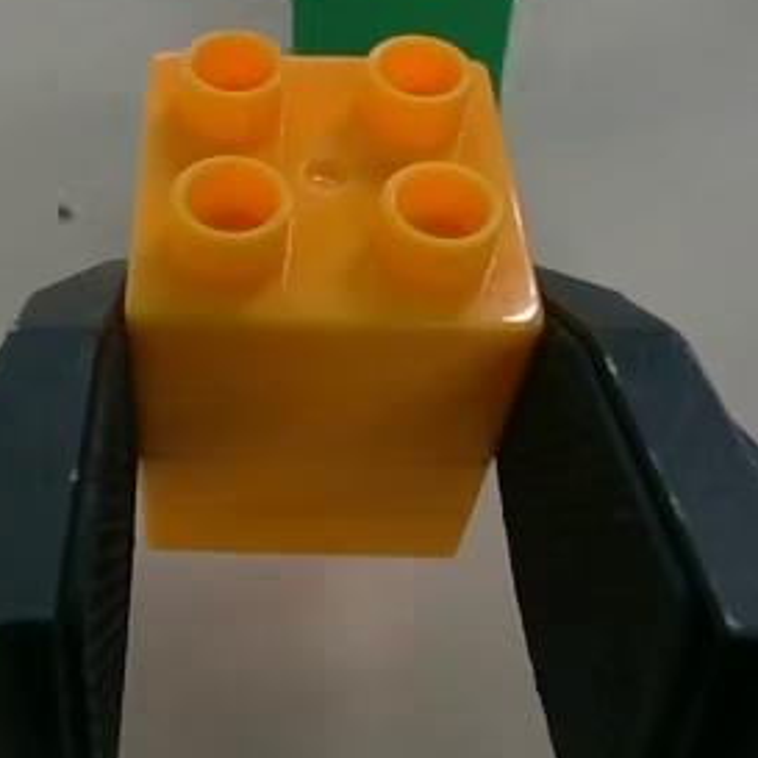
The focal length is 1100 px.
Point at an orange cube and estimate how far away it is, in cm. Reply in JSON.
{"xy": [331, 295], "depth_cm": 8.6}
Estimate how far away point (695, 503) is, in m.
0.064
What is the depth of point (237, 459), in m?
0.097
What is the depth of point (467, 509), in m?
0.102
